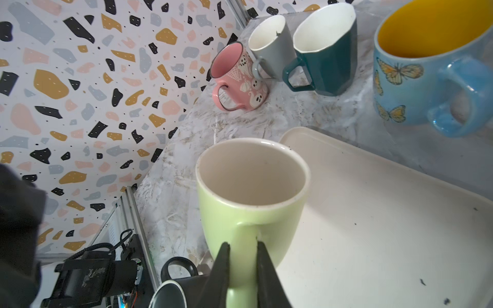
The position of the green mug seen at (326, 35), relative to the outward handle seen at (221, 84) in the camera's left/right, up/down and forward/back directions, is 17.8 cm to the right, 5.1 cm up and 6.2 cm back.
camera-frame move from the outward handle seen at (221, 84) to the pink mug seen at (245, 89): 4.8 cm to the right, 0.2 cm down and 2.3 cm forward
